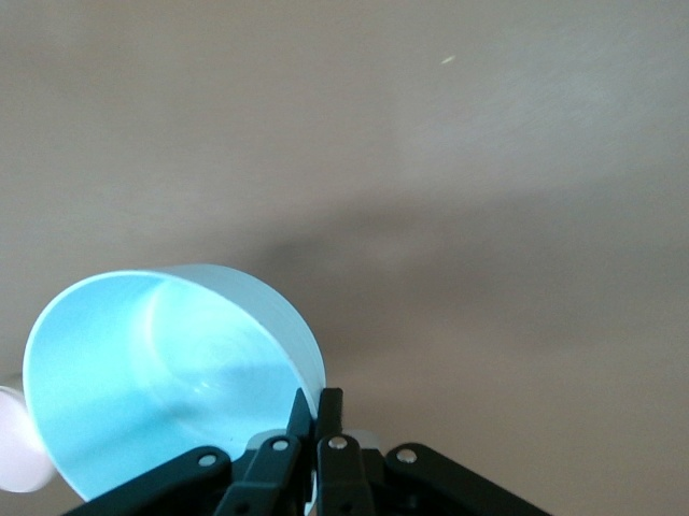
Relative to the camera, the spot at (193,420) sits at a depth of 8in.
The real-world distance between the spot at (468,341) and the spot at (644,195) is approximately 7in.
From the camera's viewpoint, the closer of the spot at (69,242) and the spot at (547,219) is the spot at (547,219).
The estimated depth of the spot at (633,323) from the camera is 12in.
The spot at (468,341) sits deeper in the scene than the spot at (644,195), by 2in.
